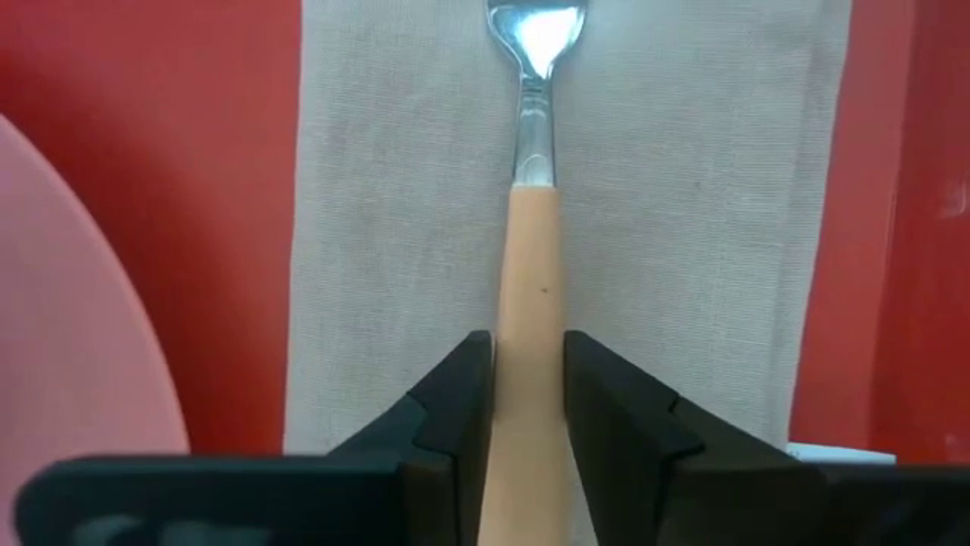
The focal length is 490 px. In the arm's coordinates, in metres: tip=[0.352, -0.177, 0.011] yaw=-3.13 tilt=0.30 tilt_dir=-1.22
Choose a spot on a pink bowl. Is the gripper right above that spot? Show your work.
Pink bowl: pixel (88, 402)
Spot straight below the gripper: (531, 353)
Gap right in the picture: about -0.109 m
Gap up in the picture: about -0.016 m
Picture right, in the arm's axes = (cos(yaw), sin(yaw)) = (cos(-3.13), sin(-3.13)) = (-1.000, -0.012)
Picture up, in the arm's axes = (-sin(yaw), cos(yaw)) = (0.012, -1.000)
Move = gap right * picture right + gap up * picture up = -0.109 * (-1.000, -0.012) + (-0.016) * (0.012, -1.000) = (0.109, 0.017) m
Target = tip + move = (0.352, -0.177) + (0.109, 0.017) = (0.461, -0.160) m
Distance to move = sqrt(0.109^2 + 0.017^2) = 0.110 m
Lined up (within 0.02 m)? 0.110 >= 0.02, so no
